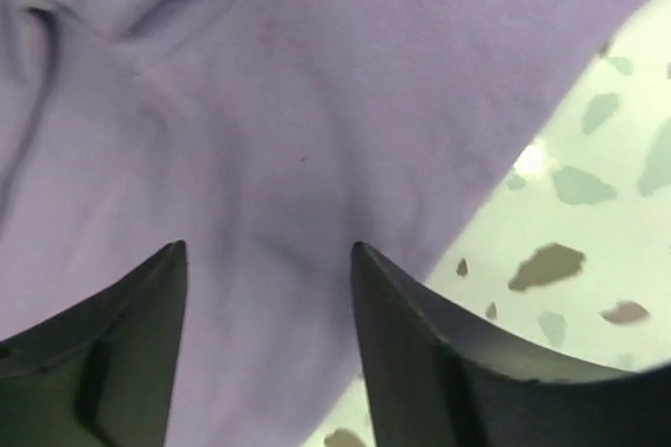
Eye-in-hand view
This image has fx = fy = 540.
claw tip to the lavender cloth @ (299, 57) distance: 0.062 m
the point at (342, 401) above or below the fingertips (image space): below
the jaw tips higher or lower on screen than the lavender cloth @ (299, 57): lower
